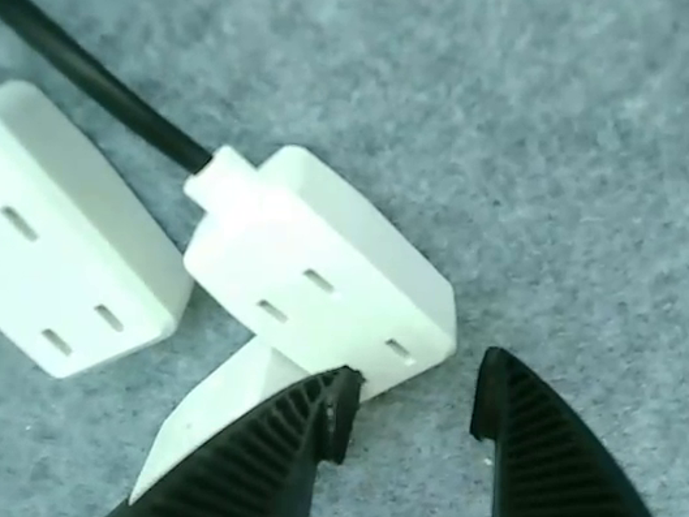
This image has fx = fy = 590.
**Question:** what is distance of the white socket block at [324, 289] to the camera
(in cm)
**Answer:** Depth: 14.3 centimetres.

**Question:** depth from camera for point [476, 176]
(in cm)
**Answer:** About 15.7 centimetres from the camera.

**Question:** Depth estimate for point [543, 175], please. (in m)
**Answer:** 0.156 metres or so.

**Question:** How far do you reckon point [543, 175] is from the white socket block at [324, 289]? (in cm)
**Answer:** 6.7 centimetres

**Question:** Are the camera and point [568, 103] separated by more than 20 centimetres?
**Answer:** no

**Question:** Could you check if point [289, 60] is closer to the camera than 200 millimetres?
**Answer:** yes

